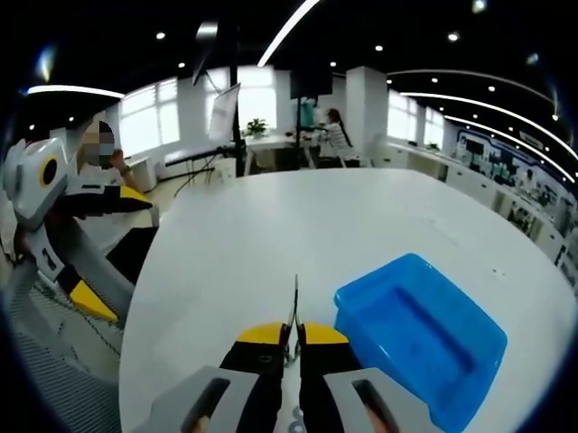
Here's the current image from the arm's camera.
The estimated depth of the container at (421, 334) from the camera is 14.6 cm.
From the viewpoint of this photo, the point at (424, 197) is 50.6 cm away.
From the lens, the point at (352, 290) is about 15.9 cm away.
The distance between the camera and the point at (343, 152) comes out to 204.1 cm.
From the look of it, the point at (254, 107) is 348.3 cm from the camera.
